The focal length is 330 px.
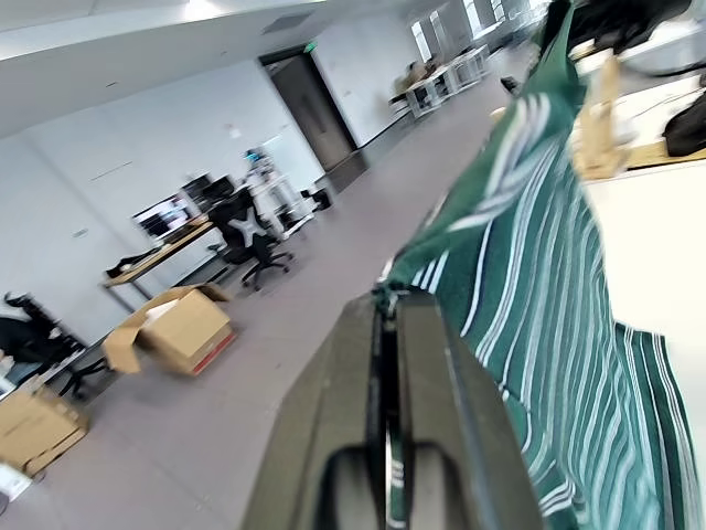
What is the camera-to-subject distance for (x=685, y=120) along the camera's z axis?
657 millimetres

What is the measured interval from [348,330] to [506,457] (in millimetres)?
37

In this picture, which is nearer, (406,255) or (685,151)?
(406,255)

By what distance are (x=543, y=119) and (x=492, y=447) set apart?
0.113 metres

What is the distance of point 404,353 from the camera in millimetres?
66

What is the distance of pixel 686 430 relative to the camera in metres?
0.306

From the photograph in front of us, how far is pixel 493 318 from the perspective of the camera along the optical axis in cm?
13.0

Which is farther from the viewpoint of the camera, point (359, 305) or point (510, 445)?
point (359, 305)

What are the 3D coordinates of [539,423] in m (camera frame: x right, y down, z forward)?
(0.085, 0.069, 0.165)

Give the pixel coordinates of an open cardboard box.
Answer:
(175, 331)

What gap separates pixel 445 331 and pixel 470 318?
0.056 metres

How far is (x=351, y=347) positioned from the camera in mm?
69

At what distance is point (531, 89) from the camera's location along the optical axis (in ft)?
0.402

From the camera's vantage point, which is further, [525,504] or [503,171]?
[503,171]

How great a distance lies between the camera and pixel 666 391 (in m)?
0.336

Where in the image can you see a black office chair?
(254, 236)

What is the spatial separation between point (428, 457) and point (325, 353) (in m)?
0.028

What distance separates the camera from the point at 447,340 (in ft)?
0.226

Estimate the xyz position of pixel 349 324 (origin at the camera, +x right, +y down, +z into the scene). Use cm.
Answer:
(-0.4, 0.9, 7.5)
